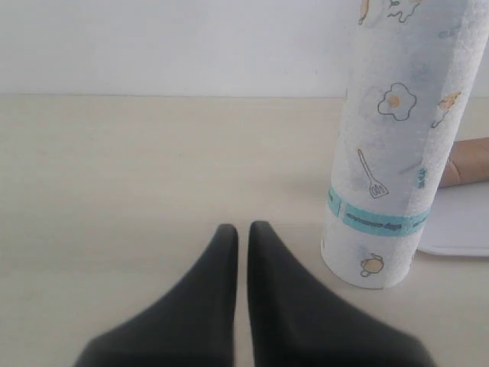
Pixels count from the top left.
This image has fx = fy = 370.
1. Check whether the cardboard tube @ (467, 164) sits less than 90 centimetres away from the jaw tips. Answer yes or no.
Yes.
